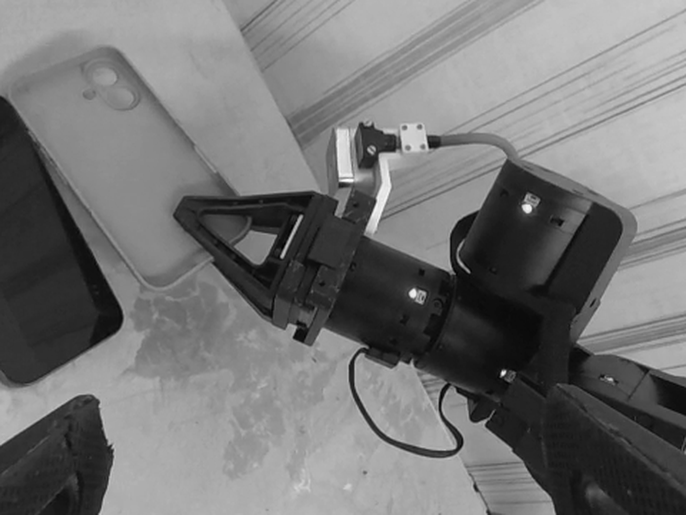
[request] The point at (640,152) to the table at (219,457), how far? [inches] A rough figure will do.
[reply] 15
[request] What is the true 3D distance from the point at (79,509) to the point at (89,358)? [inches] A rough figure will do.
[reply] 9
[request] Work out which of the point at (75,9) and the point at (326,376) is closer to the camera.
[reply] point at (75,9)
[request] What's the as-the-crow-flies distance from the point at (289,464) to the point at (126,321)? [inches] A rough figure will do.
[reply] 6
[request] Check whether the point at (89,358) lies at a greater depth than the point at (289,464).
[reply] no
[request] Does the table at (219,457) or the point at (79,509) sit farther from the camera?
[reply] table at (219,457)
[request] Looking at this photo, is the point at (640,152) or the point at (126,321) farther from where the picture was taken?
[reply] point at (640,152)
